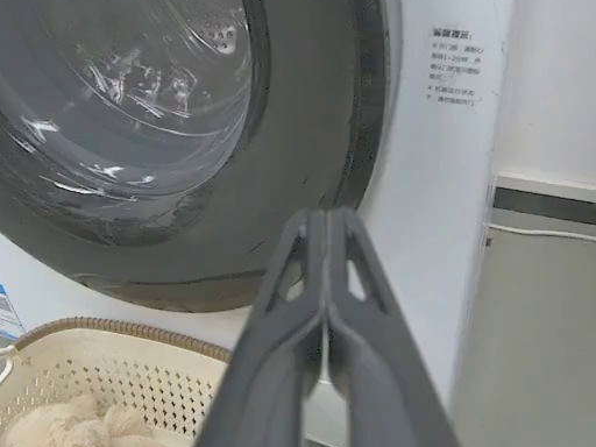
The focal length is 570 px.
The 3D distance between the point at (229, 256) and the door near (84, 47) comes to 22 centimetres.
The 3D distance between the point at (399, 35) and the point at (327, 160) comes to 8 centimetres.
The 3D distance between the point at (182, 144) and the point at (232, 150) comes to 10 centimetres.
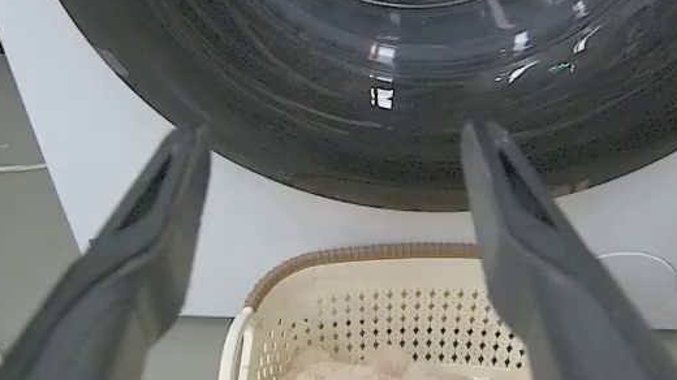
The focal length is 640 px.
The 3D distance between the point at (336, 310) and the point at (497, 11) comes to 30 centimetres.
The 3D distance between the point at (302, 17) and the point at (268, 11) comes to 3 centimetres.
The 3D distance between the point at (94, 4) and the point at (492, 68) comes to 27 centimetres.
